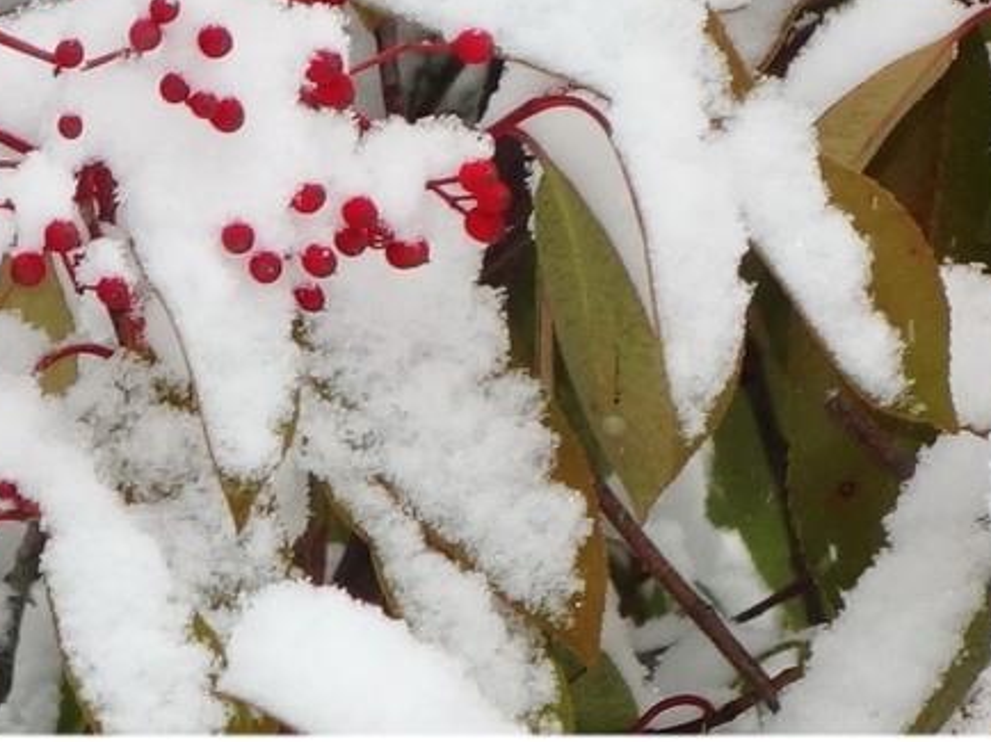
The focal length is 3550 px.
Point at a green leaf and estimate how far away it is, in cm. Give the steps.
Location: (603, 343)
Opposite edges: (540, 156), (656, 498)
Size in pixels = √((656 − 540)² + (498 − 156)²) = 361 px
Physical size ≈ 5.6 cm
Depth = focal length × physical size ÷ size in pixels = 3550 × 5.6 ÷ 361 = 55.1 cm
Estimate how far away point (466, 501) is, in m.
0.550
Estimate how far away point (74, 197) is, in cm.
54.3
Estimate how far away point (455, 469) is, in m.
0.552
